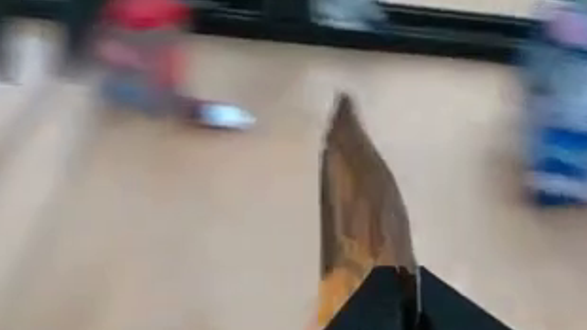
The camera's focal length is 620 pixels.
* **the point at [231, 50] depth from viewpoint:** 57.8 centimetres
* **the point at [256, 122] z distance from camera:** 48.7 centimetres
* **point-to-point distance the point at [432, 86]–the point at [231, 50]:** 18.8 centimetres
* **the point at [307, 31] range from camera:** 59.2 centimetres
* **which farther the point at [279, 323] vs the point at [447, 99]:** the point at [447, 99]
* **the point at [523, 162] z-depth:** 46.7 centimetres
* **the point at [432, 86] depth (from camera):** 54.9 centimetres
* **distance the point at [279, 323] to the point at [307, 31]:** 33.5 centimetres
